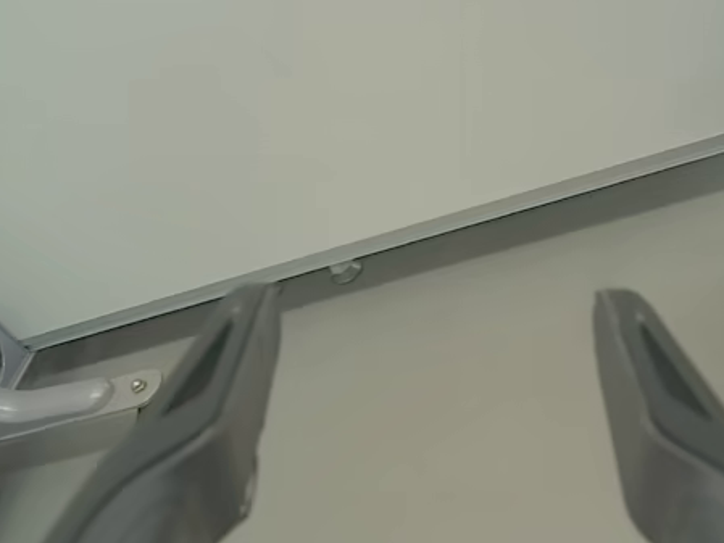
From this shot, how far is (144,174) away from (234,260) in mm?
129

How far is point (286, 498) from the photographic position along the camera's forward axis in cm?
71.3

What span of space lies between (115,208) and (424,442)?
0.382m

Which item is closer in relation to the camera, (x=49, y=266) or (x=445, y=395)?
(x=445, y=395)

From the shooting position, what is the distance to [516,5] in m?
0.627

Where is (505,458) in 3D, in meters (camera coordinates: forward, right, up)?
(0.643, 0.117, -0.152)

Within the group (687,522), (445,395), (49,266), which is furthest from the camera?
(49,266)

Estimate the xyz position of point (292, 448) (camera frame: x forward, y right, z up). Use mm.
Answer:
(753, -64, -166)

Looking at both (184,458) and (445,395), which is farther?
(445,395)

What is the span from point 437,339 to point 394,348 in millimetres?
46

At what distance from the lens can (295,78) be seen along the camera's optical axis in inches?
27.01

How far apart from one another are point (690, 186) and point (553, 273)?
0.538ft

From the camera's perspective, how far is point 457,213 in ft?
2.530

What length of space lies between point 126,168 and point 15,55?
13.7 centimetres

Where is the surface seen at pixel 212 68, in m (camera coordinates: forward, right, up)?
(0.686, -0.128, 0.175)

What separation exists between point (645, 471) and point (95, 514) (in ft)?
0.184

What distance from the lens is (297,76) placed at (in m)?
0.686

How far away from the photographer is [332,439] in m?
0.740

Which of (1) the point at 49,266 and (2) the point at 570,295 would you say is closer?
(2) the point at 570,295

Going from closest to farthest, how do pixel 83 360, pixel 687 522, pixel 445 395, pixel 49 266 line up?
pixel 687 522 → pixel 445 395 → pixel 49 266 → pixel 83 360

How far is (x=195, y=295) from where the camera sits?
0.875 meters

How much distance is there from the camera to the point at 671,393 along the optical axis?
8.7cm

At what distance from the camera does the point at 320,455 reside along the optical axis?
0.732 metres
